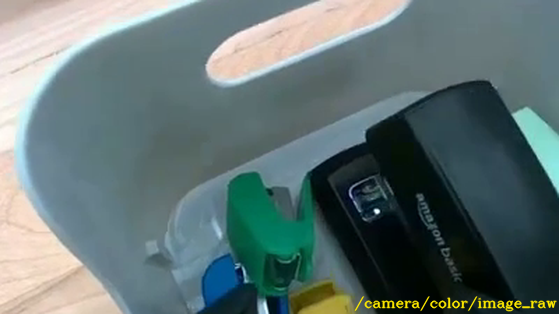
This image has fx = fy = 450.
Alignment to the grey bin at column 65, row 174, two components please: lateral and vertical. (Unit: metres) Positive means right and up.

(-0.055, 0.035)

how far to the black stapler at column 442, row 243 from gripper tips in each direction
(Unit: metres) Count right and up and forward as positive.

(0.021, 0.014, 0.000)

